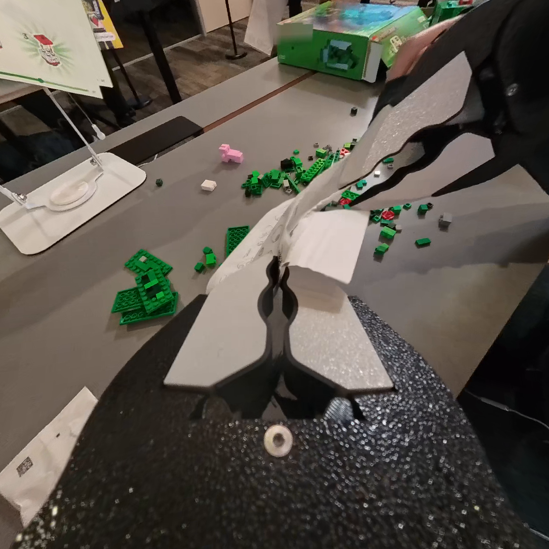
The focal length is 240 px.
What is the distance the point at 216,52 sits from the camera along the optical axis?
2.847m

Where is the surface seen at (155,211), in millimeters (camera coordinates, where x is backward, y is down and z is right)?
(-389, -103, -193)

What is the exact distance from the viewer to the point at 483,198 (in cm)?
33.3

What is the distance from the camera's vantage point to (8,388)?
0.260 m

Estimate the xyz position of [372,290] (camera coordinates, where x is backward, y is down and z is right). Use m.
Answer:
(-0.278, 0.018, 0.114)

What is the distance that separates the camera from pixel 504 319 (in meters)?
0.245

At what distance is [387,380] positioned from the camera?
0.065m

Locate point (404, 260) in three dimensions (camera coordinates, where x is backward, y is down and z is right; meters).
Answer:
(-0.294, -0.017, 0.159)

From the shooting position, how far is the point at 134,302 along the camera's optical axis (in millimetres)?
288

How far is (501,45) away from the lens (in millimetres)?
125

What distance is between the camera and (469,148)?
6.08 inches

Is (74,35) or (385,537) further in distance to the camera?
(74,35)

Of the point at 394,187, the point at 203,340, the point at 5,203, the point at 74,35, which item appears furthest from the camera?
the point at 5,203

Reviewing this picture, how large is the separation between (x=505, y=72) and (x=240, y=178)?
340 mm

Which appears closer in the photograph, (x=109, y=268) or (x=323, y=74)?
(x=109, y=268)

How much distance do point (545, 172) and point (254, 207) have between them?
0.325 metres

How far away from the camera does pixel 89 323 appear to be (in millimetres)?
292

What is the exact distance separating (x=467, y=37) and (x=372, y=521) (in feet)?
0.677

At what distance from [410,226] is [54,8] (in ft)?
1.649

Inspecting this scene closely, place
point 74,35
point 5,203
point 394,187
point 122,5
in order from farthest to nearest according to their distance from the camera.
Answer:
point 122,5 > point 5,203 > point 74,35 > point 394,187

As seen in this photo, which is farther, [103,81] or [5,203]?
[5,203]

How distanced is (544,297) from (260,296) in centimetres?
49.7

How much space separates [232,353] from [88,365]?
0.281 meters
